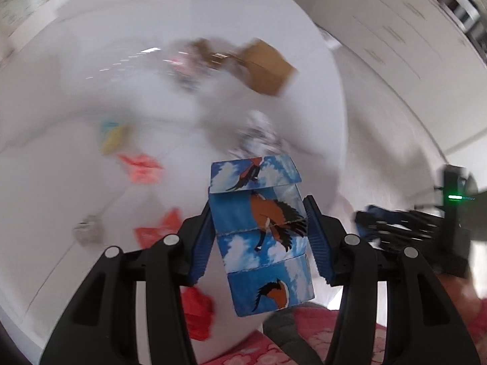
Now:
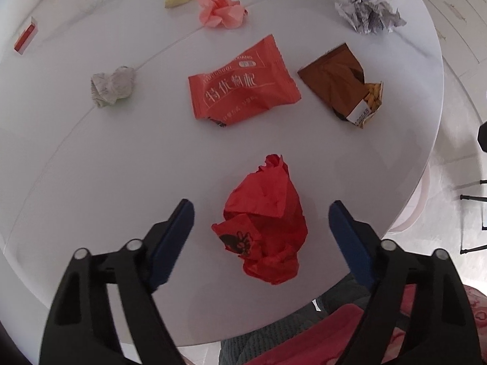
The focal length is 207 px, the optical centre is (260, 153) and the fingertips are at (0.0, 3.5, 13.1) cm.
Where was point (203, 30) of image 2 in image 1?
[136, 185]
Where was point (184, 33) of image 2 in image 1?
[122, 186]
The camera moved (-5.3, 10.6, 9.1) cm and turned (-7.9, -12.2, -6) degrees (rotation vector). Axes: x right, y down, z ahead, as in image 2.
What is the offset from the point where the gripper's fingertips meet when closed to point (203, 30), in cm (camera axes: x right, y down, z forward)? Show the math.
Match in image 1: (136, 185)
Lens distortion: too large to triangulate
Depth ≈ 16.1 cm
Right of the camera ≈ -5.2 cm
Down from the camera ≈ -11.4 cm
From the fingertips = (right, down, depth) - fingertips = (-5.2, -11.4, 16.1) - (0.0, 3.5, 13.1) = (-5.2, -14.9, 3.0) cm
Would closing now pinch that exact spot? no
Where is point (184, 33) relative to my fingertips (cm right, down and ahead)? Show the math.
Match in image 1: (122, 186)
Lens distortion: too large to triangulate
Depth ≈ 16.0 cm
Right of the camera ≈ -7.1 cm
Down from the camera ≈ -11.3 cm
From the fingertips = (right, down, depth) - fingertips = (-7.1, -11.3, 16.0) - (0.0, 3.5, 13.1) = (-7.1, -14.8, 2.9) cm
Would closing now pinch that exact spot? no
